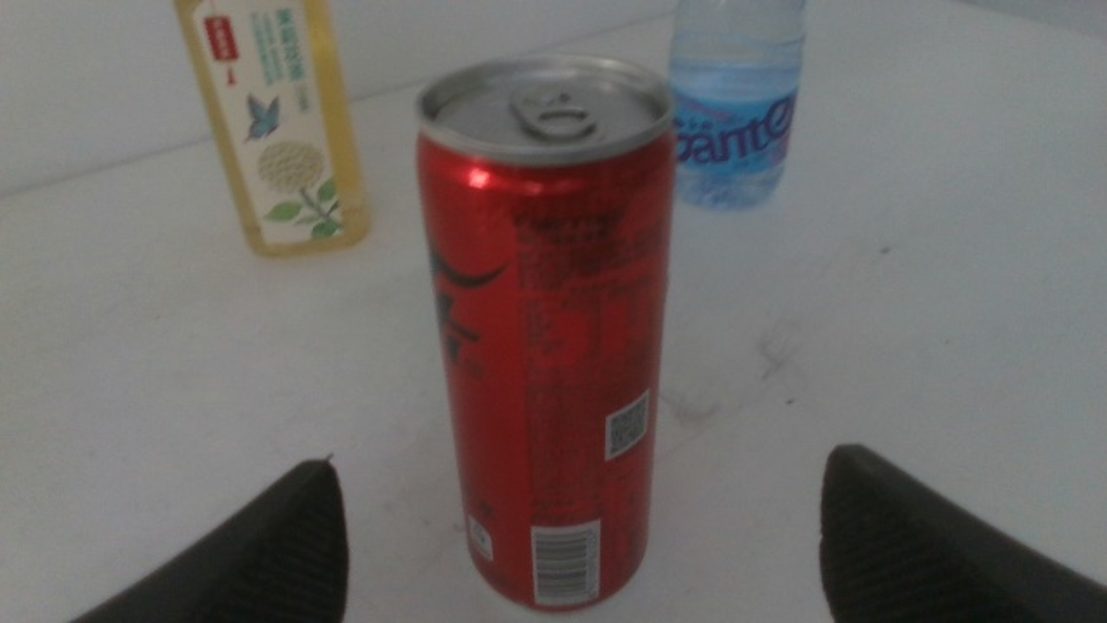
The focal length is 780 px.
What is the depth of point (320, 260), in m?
0.386
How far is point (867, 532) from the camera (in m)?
0.102
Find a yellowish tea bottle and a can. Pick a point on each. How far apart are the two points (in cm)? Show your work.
Yellowish tea bottle: at (260, 42), depth ≈ 32.0 cm
Can: at (547, 141), depth ≈ 15.4 cm
Difference across the image ≈ 14.2 cm
Depth difference = 32.0 − 15.4 = 16.6 cm
Straight-line distance = √(difference across the image² + depth difference²) = √(14.2² + 16.6²) = 21.8 cm
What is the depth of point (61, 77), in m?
0.452
